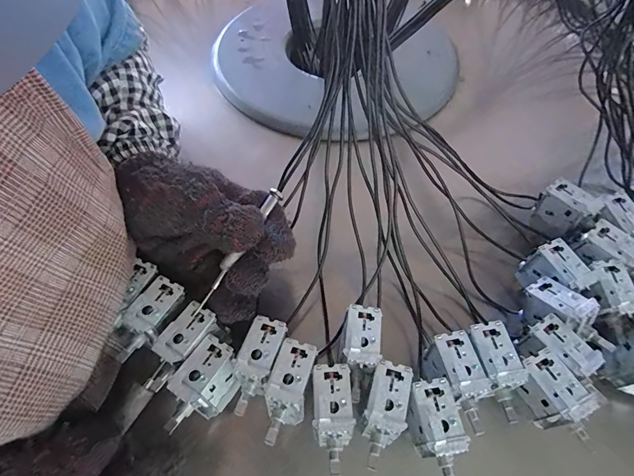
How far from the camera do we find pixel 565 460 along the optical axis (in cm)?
52.4

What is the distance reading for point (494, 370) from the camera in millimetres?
220

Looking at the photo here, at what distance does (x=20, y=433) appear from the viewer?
0.178 m

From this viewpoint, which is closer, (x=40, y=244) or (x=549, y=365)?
(x=40, y=244)

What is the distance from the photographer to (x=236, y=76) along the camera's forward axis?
446 mm

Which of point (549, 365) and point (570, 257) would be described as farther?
point (570, 257)

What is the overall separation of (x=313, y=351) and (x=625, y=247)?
236mm

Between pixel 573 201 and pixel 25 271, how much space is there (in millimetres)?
364

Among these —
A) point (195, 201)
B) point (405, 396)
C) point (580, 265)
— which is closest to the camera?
point (405, 396)

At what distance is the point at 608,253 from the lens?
0.884ft

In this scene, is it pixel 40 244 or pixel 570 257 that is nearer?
pixel 40 244

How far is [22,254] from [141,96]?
7.34 inches

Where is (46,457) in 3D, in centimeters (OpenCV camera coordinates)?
(-12.9, 10.5, 17.7)

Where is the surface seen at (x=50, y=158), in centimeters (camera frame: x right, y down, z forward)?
(-13.2, -3.9, 18.3)

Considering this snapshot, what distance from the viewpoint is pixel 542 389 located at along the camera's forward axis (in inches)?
8.53

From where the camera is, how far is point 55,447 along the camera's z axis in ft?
0.595

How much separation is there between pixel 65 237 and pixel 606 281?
340 mm

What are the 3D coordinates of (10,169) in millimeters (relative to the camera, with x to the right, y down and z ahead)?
(-138, -31, 167)

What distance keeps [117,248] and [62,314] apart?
0.151 feet

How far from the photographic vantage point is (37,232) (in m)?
0.181

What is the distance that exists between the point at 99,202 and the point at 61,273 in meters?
0.043

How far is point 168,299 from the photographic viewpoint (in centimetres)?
24.7

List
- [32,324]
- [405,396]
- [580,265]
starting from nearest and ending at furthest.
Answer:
1. [32,324]
2. [405,396]
3. [580,265]
